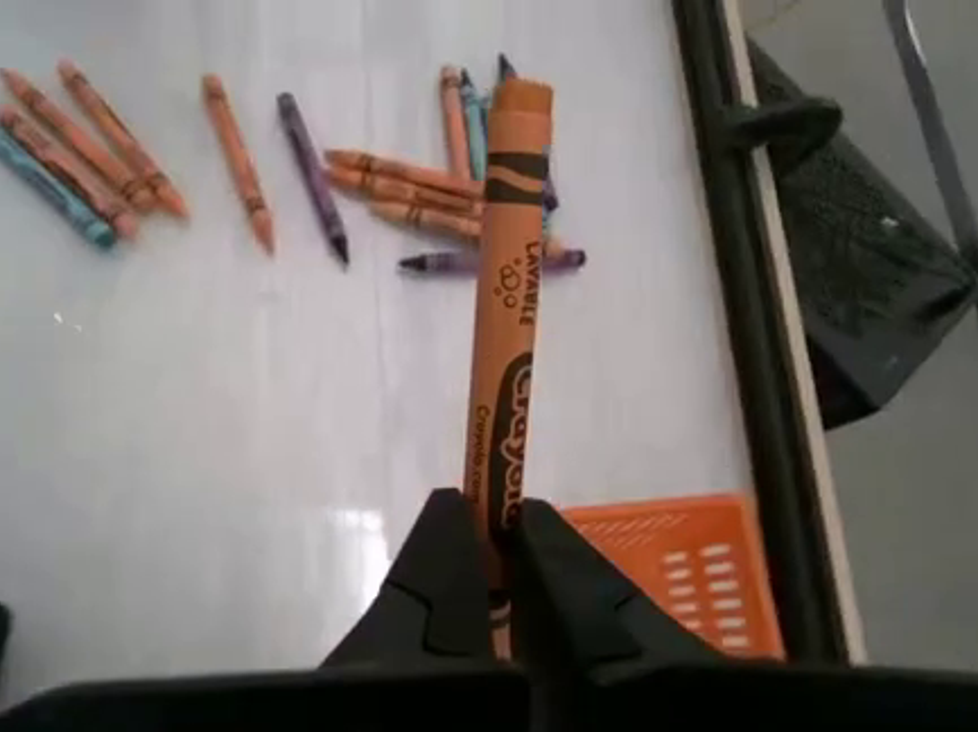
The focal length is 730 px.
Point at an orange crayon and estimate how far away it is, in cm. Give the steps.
Pixel: (95, 109)
Opposite edges: (58, 62), (185, 216)
Apparent span = √((185 - 58)² + (216 - 62)²) = 200 px
Physical span ≈ 9.3 cm
Depth = focal length × physical span / apparent span = 730 × 9.3 / 200 = 33.9 cm
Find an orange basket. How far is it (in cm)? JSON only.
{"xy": [683, 543], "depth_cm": 29.4}
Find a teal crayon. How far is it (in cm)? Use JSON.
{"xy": [21, 161], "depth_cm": 30.8}
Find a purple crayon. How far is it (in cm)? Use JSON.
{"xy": [303, 145], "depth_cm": 34.1}
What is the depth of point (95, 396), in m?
0.293
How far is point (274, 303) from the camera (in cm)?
32.1
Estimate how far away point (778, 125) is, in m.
0.377
